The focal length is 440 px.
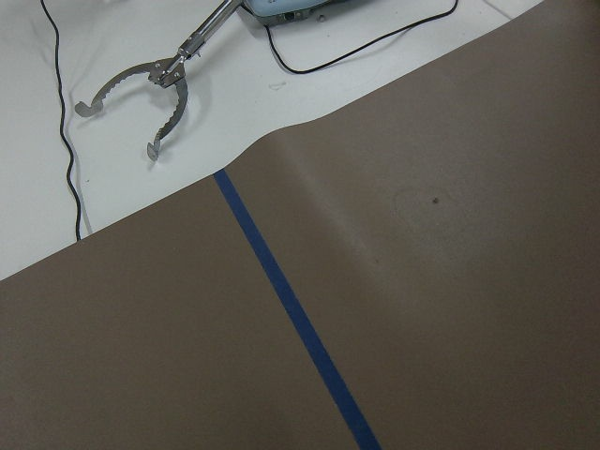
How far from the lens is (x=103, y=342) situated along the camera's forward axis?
0.289 meters

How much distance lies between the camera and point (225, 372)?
0.266 metres

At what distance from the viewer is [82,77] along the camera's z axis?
609 mm

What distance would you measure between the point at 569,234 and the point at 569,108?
11.1cm

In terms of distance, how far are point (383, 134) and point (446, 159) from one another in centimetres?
5.2

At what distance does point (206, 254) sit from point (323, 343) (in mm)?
106

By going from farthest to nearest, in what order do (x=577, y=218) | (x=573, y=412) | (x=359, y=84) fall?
(x=359, y=84) → (x=577, y=218) → (x=573, y=412)

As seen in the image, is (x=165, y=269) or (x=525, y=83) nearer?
(x=165, y=269)

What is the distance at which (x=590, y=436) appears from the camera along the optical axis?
0.220 m

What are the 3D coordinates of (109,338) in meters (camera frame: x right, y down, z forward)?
(-0.127, 0.074, 0.289)

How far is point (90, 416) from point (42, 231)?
286 millimetres

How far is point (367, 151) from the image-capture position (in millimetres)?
334

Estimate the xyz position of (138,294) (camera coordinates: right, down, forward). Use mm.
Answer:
(-113, 47, 303)

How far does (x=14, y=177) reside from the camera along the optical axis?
0.528m

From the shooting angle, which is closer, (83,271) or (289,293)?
(289,293)

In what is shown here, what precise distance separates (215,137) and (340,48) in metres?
0.200

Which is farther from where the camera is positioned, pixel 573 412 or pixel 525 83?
pixel 525 83

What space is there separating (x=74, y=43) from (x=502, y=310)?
0.688 metres

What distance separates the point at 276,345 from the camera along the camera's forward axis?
0.269 meters

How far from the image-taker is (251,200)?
327 mm

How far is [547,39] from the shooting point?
0.365m

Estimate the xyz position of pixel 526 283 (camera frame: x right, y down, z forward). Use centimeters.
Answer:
(13.7, 3.4, 26.4)

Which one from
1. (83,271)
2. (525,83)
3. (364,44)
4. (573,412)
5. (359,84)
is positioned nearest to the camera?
(573,412)
